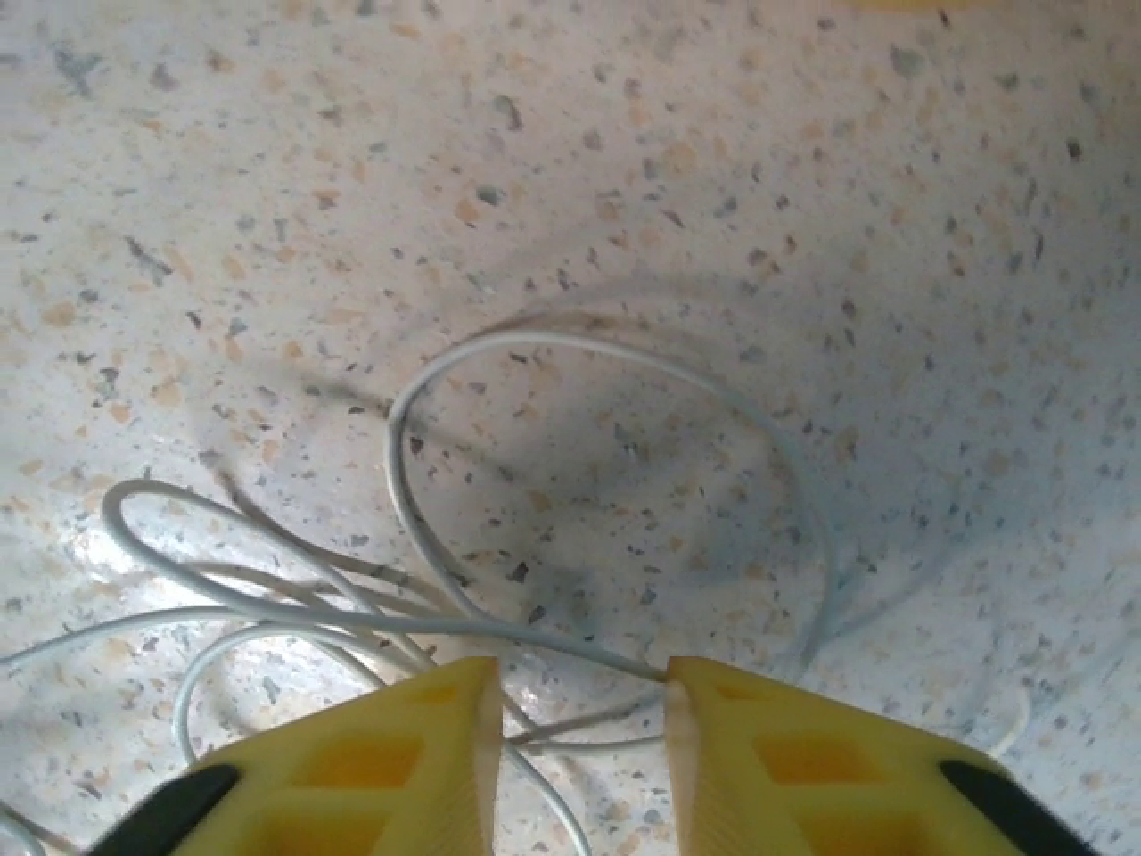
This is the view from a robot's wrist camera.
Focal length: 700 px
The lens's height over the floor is 10 centimeters.
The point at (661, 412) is 0 centimeters above the floor.
